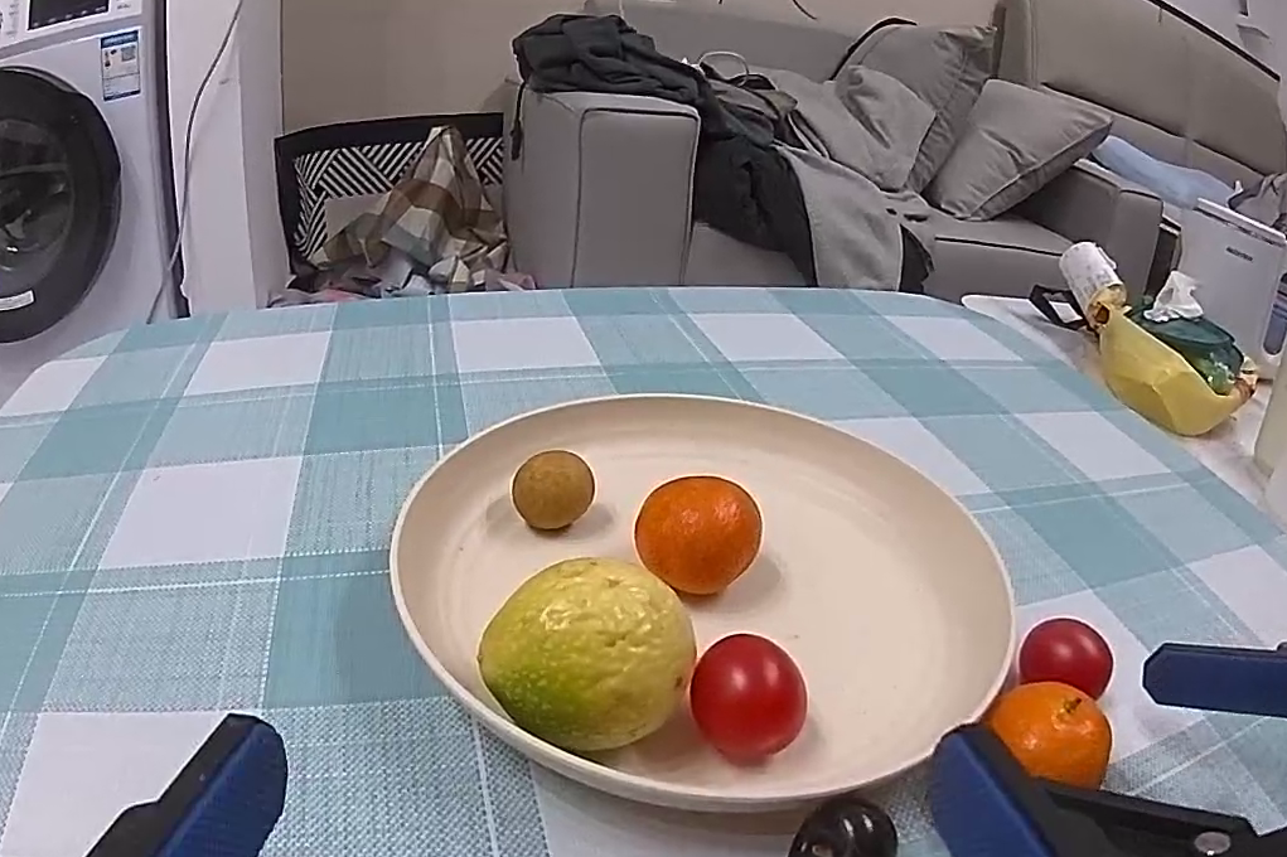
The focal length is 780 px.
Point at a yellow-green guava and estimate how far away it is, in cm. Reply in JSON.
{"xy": [588, 653], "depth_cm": 17.1}
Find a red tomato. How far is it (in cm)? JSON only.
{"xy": [749, 697], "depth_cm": 18.3}
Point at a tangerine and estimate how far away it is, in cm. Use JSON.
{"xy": [698, 533], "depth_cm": 23.2}
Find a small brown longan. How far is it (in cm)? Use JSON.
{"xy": [554, 489], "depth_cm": 26.3}
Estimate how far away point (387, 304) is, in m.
0.48
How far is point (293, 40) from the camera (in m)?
1.38
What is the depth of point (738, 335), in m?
0.46
